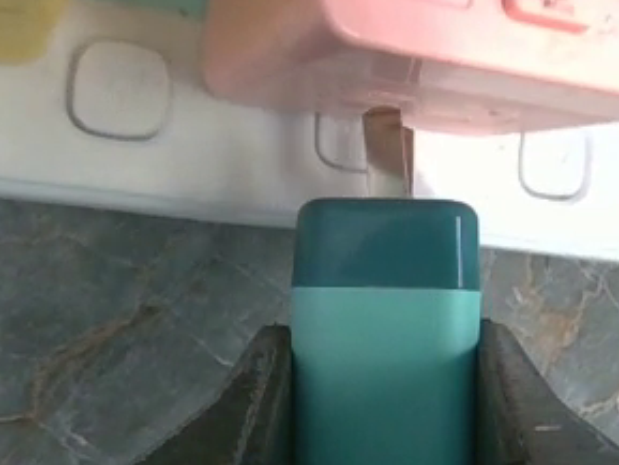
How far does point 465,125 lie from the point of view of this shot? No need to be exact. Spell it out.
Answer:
One hundred fifty-six millimetres
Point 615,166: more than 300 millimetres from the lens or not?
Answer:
No
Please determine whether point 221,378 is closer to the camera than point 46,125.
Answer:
No
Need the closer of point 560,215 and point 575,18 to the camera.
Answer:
Point 575,18
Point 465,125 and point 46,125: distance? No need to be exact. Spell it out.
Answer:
Sixty-nine millimetres
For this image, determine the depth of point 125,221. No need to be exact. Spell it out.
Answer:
One hundred eighty-five millimetres
